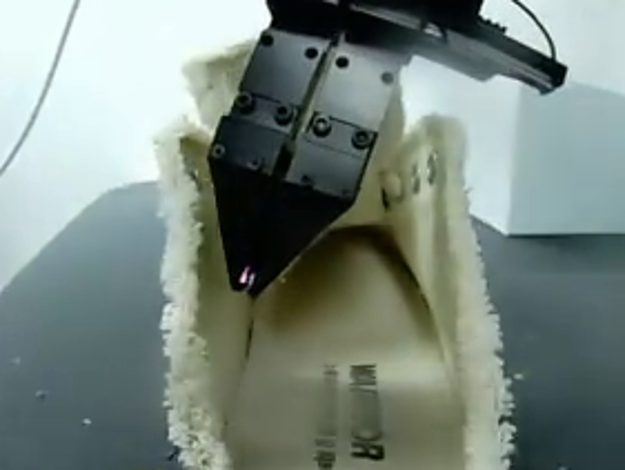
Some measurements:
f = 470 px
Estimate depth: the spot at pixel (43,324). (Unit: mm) ~241mm.
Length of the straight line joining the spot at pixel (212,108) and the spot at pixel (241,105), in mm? ~38mm.
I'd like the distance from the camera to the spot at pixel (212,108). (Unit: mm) ~166mm.
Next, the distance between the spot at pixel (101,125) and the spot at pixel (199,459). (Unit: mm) ~1451mm.
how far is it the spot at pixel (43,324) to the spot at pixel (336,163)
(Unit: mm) ~209mm.
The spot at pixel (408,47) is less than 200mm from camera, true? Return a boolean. True
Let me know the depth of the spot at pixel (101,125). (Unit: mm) ~1328mm.
